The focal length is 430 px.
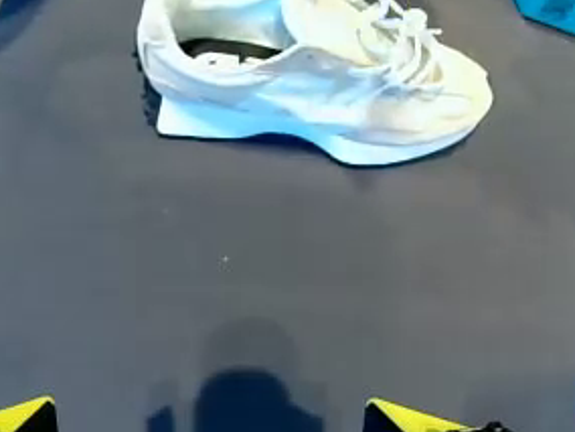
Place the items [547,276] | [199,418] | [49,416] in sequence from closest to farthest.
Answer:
1. [49,416]
2. [199,418]
3. [547,276]

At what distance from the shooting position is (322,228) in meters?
0.330

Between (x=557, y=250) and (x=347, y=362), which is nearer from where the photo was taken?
(x=347, y=362)

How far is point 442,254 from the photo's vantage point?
13.01 inches

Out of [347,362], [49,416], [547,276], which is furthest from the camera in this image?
[547,276]

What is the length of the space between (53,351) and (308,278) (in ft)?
0.679

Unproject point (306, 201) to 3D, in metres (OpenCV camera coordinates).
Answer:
(0.015, -0.011, 0.335)

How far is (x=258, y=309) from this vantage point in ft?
1.006

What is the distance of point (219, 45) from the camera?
327 mm

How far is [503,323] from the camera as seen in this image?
1.038ft

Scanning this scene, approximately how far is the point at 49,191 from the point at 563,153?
49.8 centimetres

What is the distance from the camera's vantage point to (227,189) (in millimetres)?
334

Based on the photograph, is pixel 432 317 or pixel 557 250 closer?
pixel 432 317

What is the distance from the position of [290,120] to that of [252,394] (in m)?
0.201

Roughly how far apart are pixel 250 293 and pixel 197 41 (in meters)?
0.206

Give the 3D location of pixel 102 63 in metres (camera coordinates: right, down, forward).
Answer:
(-0.173, -0.152, 0.368)

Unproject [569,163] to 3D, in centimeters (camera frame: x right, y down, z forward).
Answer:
(29.8, -6.0, 37.2)

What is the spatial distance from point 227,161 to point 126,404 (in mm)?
207

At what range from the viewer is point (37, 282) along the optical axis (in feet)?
0.978

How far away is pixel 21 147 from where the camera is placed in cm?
33.5

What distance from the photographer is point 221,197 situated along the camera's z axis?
1.087 feet

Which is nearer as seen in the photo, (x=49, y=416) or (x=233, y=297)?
(x=49, y=416)
